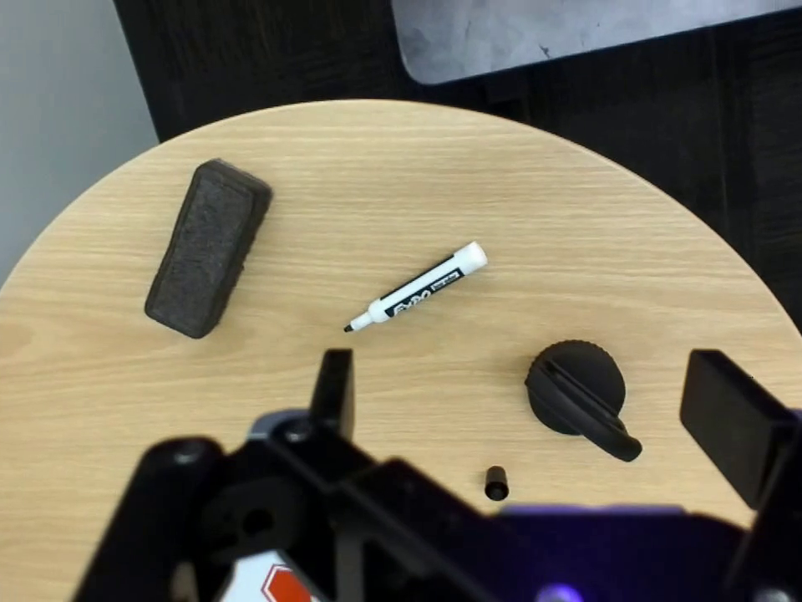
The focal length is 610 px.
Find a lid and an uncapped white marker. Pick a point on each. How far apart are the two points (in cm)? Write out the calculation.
Lid: at (572, 392), depth ≈ 41.1 cm
Uncapped white marker: at (417, 288), depth ≈ 43.1 cm
Gap in the image plane ≈ 12.5 cm
Depth gap = 43.1 − 41.1 = 2.0 cm
Total distance = √(gap in the image plane² + depth gap²) = √(12.5² + 2.0²) = 12.7 cm
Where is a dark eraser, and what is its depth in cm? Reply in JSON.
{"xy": [209, 250], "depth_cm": 43.0}
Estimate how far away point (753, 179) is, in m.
1.079
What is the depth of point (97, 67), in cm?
102.5
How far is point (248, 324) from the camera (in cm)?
47.4
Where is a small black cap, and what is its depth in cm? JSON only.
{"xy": [497, 483], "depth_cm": 46.3}
